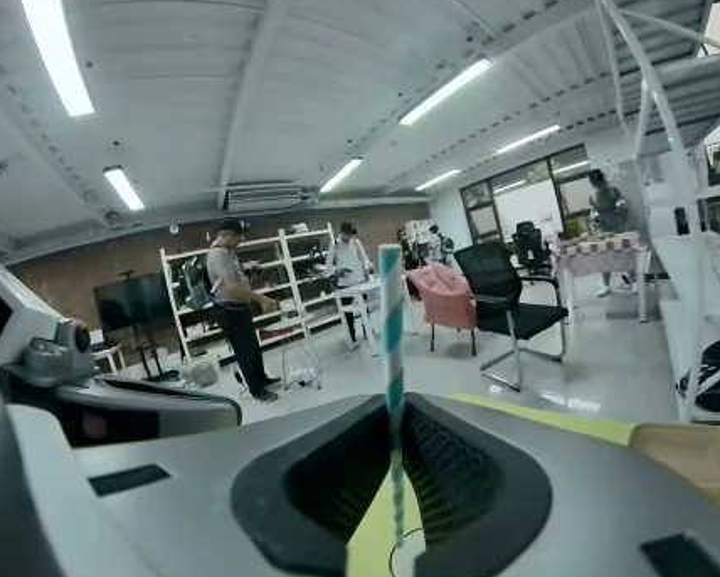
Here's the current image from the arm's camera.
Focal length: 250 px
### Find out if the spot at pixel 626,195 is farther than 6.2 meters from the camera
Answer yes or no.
no

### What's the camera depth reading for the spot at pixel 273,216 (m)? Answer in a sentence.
From the look of it, the spot at pixel 273,216 is 4.94 meters from the camera.

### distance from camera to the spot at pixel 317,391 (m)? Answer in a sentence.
From the look of it, the spot at pixel 317,391 is 2.37 meters from the camera.

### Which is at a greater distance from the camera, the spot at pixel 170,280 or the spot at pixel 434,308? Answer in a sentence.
Between the spot at pixel 434,308 and the spot at pixel 170,280, the one that lies farther from the camera is the spot at pixel 170,280.

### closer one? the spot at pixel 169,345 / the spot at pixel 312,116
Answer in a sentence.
Of the spot at pixel 169,345 and the spot at pixel 312,116, the one in front from the camera's view is the spot at pixel 312,116.

